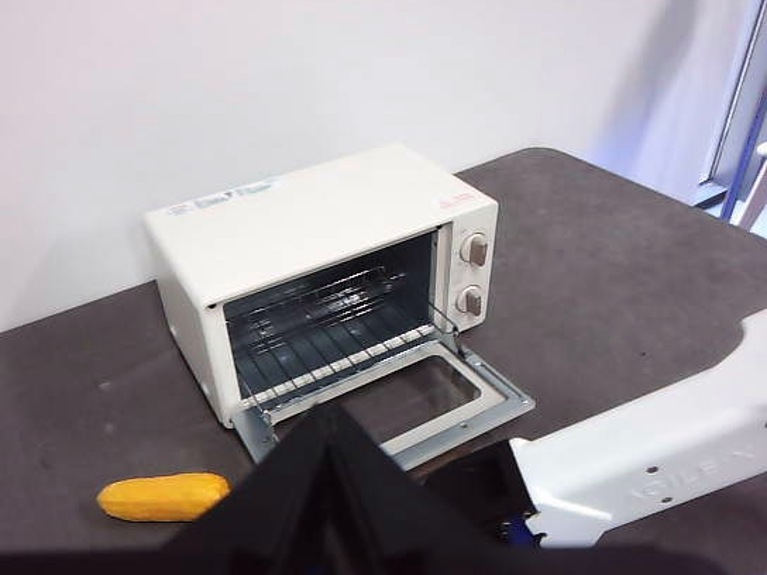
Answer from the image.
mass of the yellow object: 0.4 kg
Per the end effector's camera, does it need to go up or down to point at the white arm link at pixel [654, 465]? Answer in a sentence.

In the camera picture, the jaws need to travel toward the white arm link at pixel [654, 465] by going down.

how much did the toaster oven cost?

can't tell from the photo

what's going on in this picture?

a white toaster oven sits with its door open on a dark table, with a yellow corn-like object nearby and a white robot arm reaching in from the right.

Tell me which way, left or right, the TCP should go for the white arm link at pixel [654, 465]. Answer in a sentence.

To reach the white arm link at pixel [654, 465], the hand has to go right.

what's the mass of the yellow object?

0.4 kg

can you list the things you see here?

there's a toaster oven with a wire rack, a yellow corn-like object, a white robot arm, dark gripper parts, a dark table and a white wall.

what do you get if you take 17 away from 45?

45 minus 17 is 28.

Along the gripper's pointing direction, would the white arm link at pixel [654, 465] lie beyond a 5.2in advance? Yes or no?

Yes

